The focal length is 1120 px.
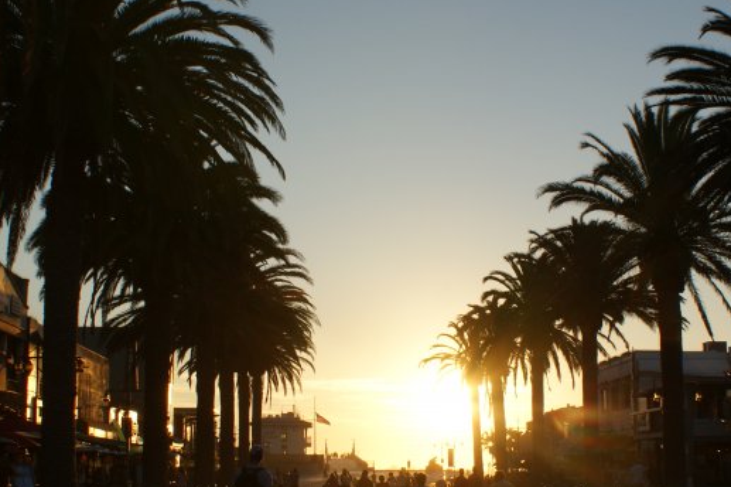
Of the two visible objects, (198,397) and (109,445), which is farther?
(109,445)

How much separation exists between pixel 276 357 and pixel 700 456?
3711cm

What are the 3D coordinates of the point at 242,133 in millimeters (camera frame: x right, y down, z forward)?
(-2304, -2048, 21335)

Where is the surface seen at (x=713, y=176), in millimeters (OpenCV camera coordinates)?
(7640, -1473, 24337)

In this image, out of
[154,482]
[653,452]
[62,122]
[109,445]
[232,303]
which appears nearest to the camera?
[62,122]

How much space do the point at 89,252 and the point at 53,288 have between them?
285 inches

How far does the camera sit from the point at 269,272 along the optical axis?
38.8m

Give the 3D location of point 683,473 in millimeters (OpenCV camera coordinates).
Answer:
(9445, 6818, 32466)

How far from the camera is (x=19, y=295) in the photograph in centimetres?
4396

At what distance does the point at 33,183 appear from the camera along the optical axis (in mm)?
20959

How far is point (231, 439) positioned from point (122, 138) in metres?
20.4

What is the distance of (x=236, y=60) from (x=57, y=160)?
374 cm

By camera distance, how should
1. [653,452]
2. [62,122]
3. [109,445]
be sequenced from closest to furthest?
[62,122] < [109,445] < [653,452]

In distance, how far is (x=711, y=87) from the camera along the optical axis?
2384cm

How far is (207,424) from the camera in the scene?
119 ft

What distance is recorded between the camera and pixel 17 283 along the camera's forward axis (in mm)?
44905

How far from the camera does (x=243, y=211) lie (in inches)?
1202

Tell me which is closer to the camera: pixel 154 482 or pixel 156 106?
pixel 156 106

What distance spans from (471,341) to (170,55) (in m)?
45.7

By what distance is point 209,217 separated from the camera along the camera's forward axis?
29.6 metres

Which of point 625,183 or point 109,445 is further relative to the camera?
point 109,445

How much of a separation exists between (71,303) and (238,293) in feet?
45.0

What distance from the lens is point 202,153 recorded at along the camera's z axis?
67.9 ft
